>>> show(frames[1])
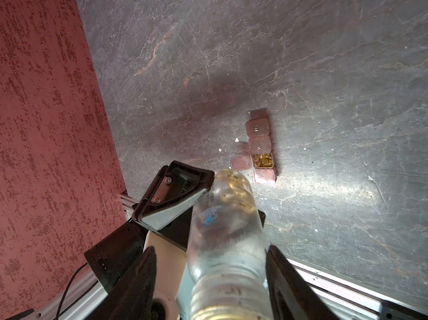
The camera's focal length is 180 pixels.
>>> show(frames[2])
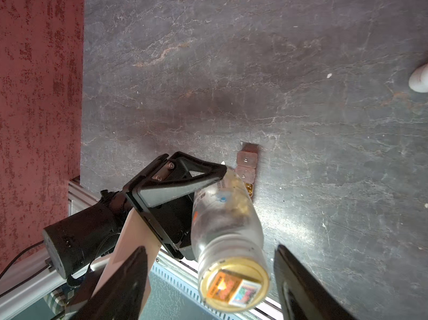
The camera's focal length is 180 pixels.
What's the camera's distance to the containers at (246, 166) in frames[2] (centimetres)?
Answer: 35.9 centimetres.
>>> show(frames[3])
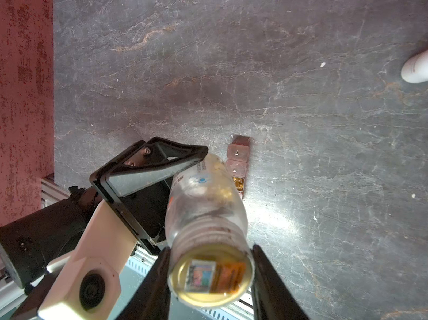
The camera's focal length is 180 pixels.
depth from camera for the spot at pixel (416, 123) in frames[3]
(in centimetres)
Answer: 26.9 centimetres.
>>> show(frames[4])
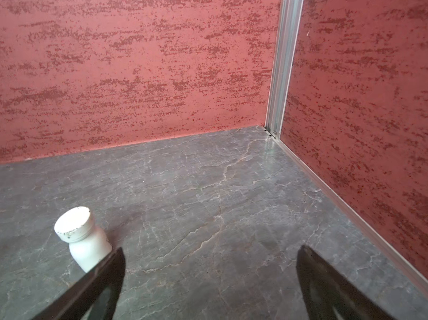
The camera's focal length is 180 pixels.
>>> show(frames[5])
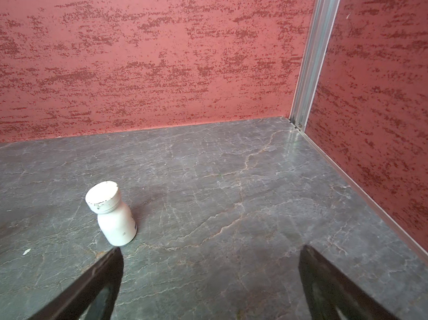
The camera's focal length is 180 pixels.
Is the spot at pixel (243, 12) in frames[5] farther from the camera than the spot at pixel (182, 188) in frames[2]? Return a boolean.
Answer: True
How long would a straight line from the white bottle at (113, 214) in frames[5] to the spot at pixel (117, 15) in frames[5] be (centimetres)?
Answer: 35.2 centimetres.
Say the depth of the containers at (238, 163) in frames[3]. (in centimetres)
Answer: 34.2 centimetres.
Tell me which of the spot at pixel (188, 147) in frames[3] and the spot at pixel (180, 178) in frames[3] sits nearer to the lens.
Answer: The spot at pixel (180, 178) in frames[3].
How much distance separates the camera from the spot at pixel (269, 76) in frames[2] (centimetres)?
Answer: 33.9 centimetres.
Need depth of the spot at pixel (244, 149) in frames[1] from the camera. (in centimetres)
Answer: 37.2 centimetres.
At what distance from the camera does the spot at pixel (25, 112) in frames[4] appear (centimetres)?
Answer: 37.3 centimetres.
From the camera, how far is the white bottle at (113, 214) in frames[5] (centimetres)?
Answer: 19.2 centimetres.
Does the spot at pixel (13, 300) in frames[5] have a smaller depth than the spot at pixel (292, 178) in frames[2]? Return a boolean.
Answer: True
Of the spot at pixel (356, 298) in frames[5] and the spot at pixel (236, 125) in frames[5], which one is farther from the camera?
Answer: The spot at pixel (236, 125) in frames[5].
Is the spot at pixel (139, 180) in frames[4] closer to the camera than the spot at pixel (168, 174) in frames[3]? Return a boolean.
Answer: False
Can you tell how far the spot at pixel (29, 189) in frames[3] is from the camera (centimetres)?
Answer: 57.1 centimetres.
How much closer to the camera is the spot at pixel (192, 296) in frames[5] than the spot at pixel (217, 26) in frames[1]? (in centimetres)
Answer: 14.3 centimetres.
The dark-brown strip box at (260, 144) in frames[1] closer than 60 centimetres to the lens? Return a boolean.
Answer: True
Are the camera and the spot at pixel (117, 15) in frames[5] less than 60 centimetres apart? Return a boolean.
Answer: True
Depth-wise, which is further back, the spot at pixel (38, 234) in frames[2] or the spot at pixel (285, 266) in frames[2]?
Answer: The spot at pixel (38, 234) in frames[2].
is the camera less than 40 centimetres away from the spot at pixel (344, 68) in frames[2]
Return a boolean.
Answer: True
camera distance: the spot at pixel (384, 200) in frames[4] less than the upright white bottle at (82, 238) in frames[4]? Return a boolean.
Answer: False
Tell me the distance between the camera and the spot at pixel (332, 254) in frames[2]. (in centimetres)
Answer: 34.4 centimetres.
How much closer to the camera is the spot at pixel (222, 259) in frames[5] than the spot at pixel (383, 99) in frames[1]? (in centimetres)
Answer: 3.2 centimetres.
